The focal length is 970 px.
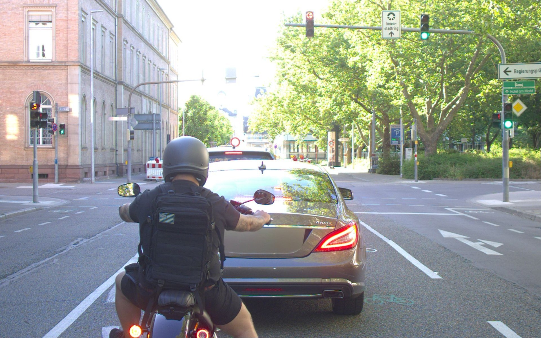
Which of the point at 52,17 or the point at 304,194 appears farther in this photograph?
the point at 52,17

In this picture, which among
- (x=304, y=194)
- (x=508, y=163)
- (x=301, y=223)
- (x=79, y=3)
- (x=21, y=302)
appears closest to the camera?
(x=301, y=223)

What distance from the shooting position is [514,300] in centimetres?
1019

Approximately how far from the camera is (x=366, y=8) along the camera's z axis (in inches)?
2078

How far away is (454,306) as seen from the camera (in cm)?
976

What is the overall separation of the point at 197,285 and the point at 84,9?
148 feet

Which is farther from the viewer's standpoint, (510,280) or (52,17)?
(52,17)

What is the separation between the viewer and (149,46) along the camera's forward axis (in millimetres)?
70874

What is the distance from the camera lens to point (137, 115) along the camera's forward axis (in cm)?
6387

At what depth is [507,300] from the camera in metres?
10.2

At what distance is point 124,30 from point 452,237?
45.5 metres

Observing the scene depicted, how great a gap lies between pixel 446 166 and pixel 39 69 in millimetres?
22941

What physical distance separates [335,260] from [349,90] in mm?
64098

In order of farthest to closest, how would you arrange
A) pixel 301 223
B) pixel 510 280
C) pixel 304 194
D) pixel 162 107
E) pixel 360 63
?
1. pixel 162 107
2. pixel 360 63
3. pixel 510 280
4. pixel 304 194
5. pixel 301 223

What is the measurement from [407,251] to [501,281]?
3.37 meters

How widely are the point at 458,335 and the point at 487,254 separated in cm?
691

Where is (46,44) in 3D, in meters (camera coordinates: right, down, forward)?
(-11.26, -6.07, 48.88)

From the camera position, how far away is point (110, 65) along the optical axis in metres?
55.2

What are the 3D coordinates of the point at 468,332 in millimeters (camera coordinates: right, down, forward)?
(1716, 1426, 8284)

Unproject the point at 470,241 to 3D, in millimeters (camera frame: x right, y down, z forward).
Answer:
(3589, 1337, 17192)

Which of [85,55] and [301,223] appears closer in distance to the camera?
[301,223]

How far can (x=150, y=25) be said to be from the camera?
233ft

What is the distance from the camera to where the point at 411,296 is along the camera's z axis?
1041 cm
